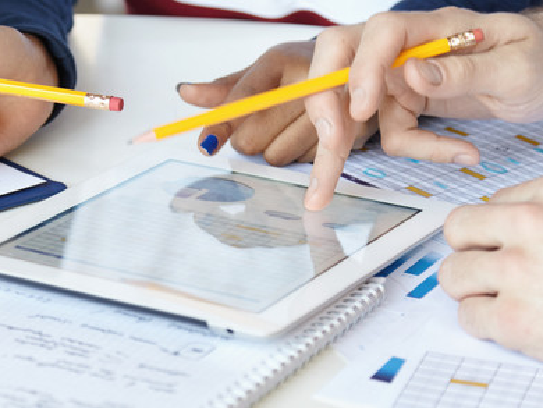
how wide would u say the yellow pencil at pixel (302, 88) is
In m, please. I'd say 0.008 m.
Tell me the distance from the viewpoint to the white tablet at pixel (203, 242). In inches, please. Somewhere near 30.5 in.
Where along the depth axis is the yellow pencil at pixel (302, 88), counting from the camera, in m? The yellow pencil at pixel (302, 88) sits about 0.799 m away.
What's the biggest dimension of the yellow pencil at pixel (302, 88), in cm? around 19.7 cm
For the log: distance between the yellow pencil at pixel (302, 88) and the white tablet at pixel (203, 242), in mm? Around 103 mm.
